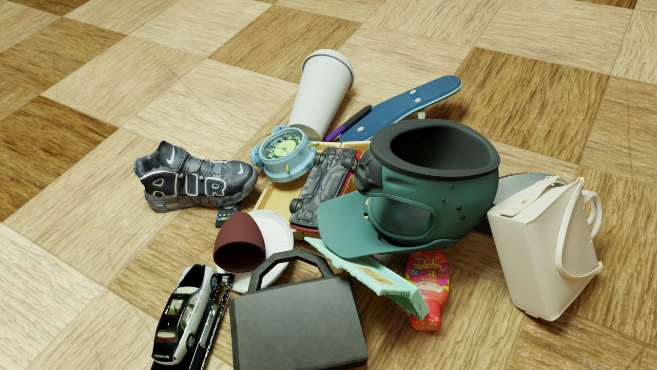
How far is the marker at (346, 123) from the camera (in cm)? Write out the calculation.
Edges: (325, 141), (372, 106)
Actual size across the view ≈ 13.0 cm
Size in pixels = √((372 − 325)² + (141 − 106)²) = 59 px
Focal length ≈ 470 px
Depth = focal length × actual size / size in pixels = 470 × 13.0 / 59 = 103.6 cm
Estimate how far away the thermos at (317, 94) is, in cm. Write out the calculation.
Edges: (339, 52), (298, 127)
Actual size across the view ≈ 19.7 cm
Size in pixels = √((339 − 298)² + (127 − 52)²) = 85 px
Depth = focal length × actual size / size in pixels = 470 × 19.7 / 85 = 108.9 cm
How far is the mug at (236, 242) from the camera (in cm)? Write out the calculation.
Edges: (239, 211), (239, 272)
Actual size across the view ≈ 10.8 cm
Size in pixels = 272 − 211 = 61 px
Depth = focal length × actual size / size in pixels = 470 × 10.8 / 61 = 83.2 cm
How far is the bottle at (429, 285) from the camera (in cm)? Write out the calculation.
Edges: (425, 250), (431, 331)
Actual size across the view ≈ 13.2 cm
Size in pixels = √((431 − 425)² + (331 − 250)²) = 81 px
Depth = focal length × actual size / size in pixels = 470 × 13.2 / 81 = 76.6 cm
